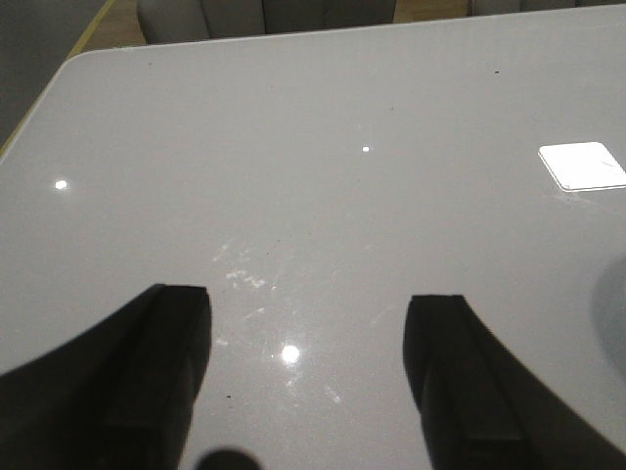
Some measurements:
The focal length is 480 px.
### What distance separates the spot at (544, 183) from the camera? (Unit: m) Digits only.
0.486

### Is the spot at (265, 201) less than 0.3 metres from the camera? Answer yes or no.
No

